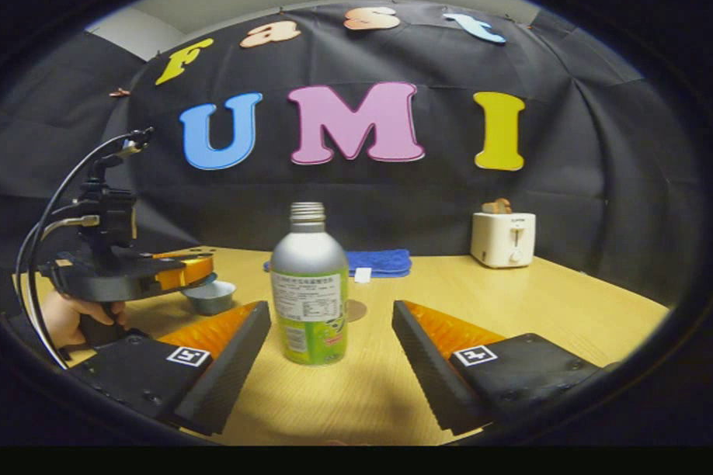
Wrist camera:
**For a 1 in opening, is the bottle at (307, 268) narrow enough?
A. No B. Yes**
A.

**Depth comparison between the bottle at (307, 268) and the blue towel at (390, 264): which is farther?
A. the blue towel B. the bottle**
A.

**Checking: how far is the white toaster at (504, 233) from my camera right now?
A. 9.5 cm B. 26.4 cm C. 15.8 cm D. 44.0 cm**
D.

